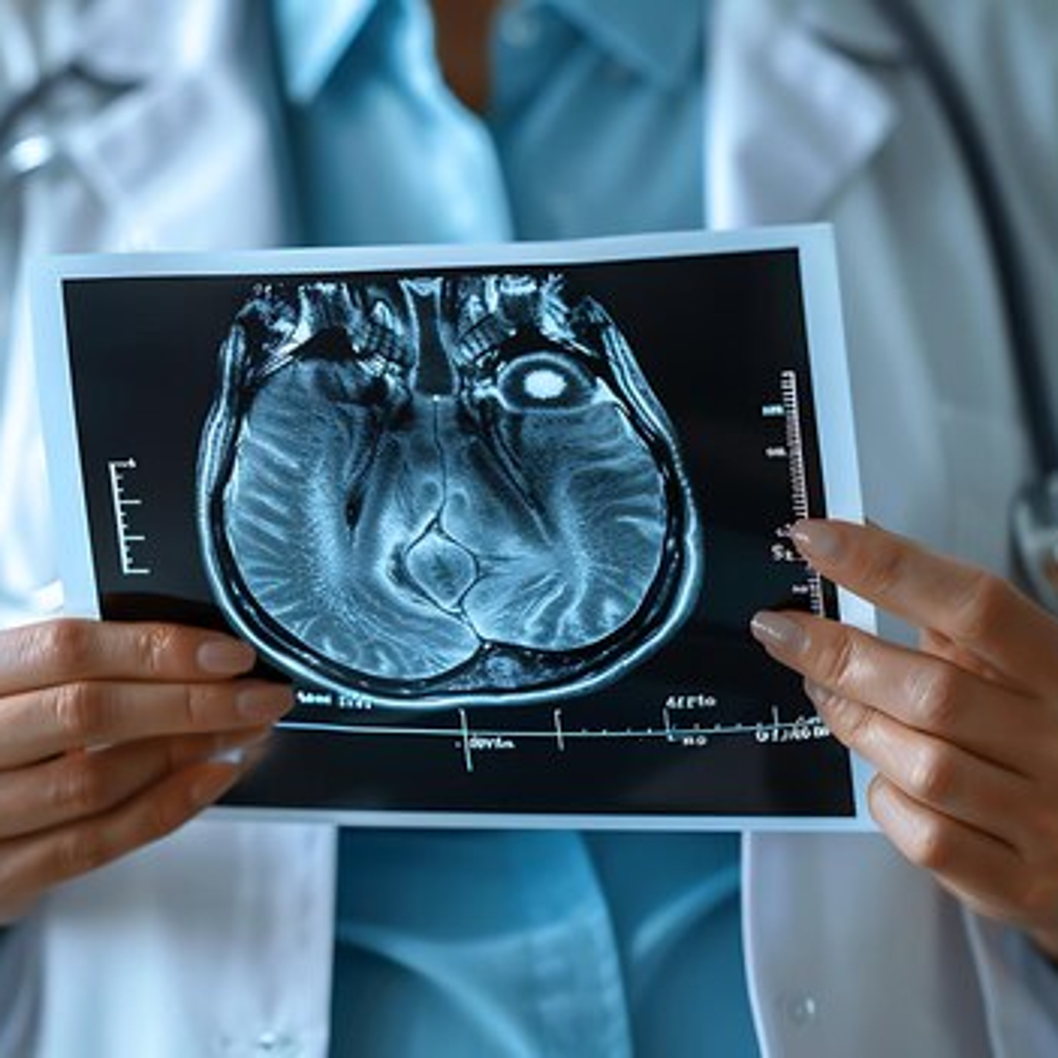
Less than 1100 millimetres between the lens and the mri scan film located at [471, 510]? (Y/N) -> Y
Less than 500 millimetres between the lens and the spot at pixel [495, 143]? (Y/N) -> N
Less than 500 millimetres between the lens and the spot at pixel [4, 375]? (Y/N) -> N
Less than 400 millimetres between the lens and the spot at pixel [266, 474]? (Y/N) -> N
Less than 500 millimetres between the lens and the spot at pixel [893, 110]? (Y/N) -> N
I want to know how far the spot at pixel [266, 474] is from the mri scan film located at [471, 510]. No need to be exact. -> 54 millimetres
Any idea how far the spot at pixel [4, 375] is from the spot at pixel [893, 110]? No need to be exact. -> 270 millimetres or so.
